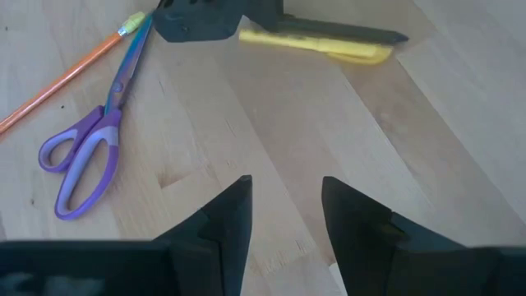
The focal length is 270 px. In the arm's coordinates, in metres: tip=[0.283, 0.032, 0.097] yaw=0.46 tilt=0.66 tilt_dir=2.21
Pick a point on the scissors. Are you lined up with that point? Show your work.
Scissors: pixel (95, 128)
Spot straight below the gripper: (294, 208)
Error right in the image ≈ -0.172 m
Error up in the image ≈ 0.069 m
Image right, in the arm's axes = (cos(yaw), sin(yaw)) = (cos(0.46), sin(0.46)) = (0.896, 0.444)
Image up, in the arm's axes = (-sin(yaw), cos(yaw)) = (-0.444, 0.896)
Move = error right * image right + error up * image up = -0.172 * (0.896, 0.444) + 0.069 * (-0.444, 0.896) = (-0.185, -0.015) m
New position = tip + move = (0.283, 0.032) + (-0.185, -0.015) = (0.098, 0.017) m
Distance to move = sqrt((-0.185)^2 + (-0.015)^2) = 0.186 m
Lined up (within 0.02 m)? 0.186 >= 0.02, so no
